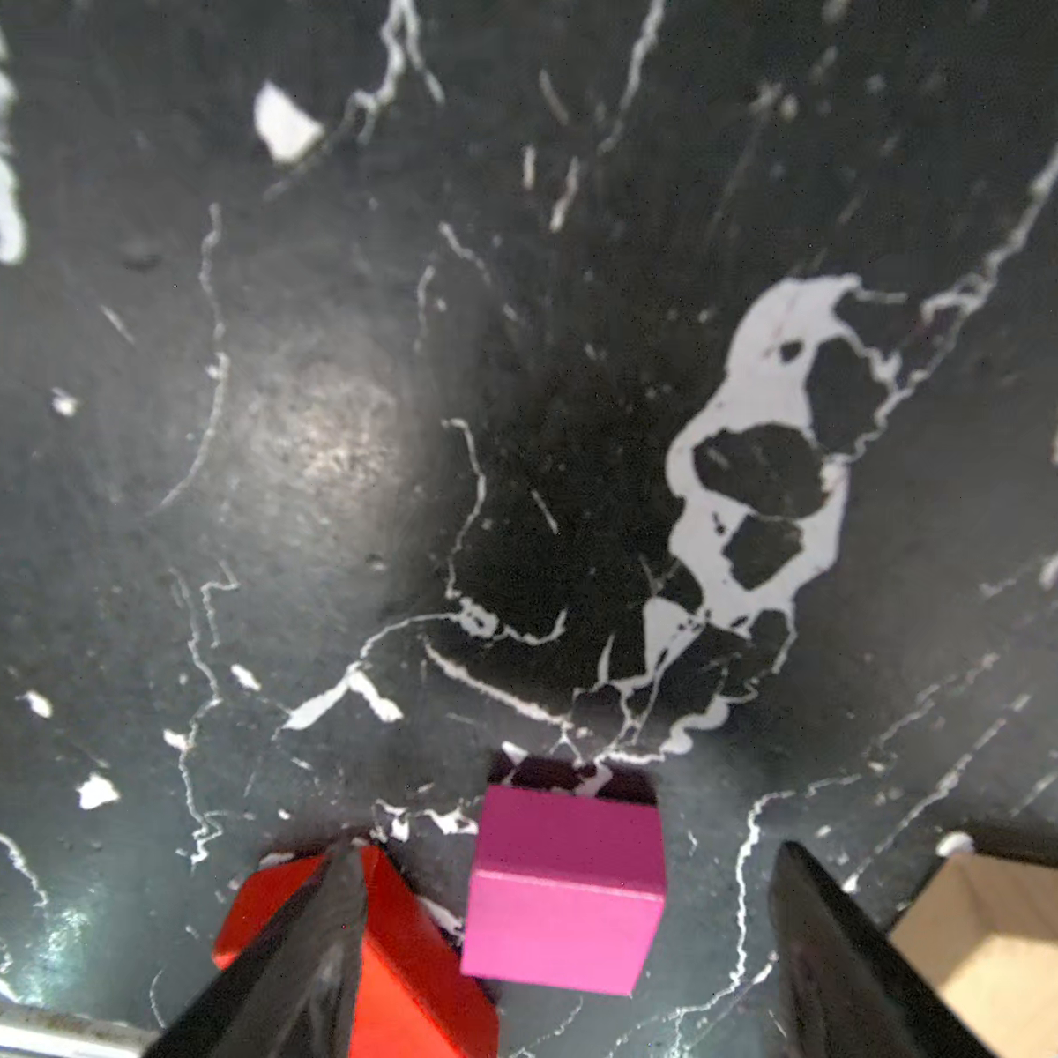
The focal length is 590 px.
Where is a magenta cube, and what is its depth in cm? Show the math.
Position in the image: (566, 888)
Endpoints: (469, 878), (665, 903)
Span in pixels = sqrt((665 - 469)**2 + (903 - 878)**2) = 198 px
Physical span ~ 3.0 cm
Depth = focal length * physical span / span in pixels = 590 * 3.0 / 198 = 8.9 cm
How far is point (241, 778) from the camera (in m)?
0.104
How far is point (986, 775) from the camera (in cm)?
9.6
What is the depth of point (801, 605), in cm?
8.2
